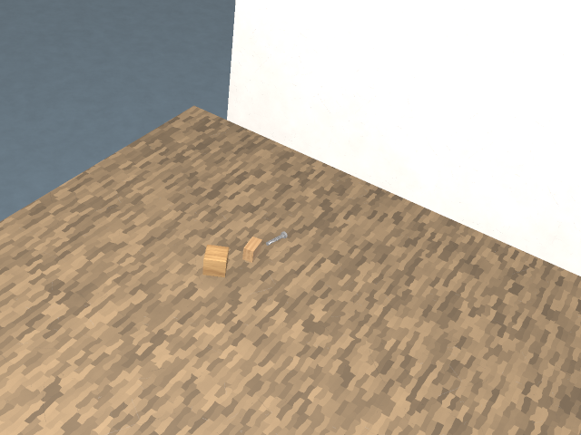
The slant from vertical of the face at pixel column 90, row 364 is 90°.
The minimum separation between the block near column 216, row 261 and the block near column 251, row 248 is 2.6 cm.
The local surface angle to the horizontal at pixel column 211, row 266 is 90°.
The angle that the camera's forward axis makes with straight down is 52°.
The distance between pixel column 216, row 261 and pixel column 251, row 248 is 6.8 cm.
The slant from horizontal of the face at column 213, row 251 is 0°.
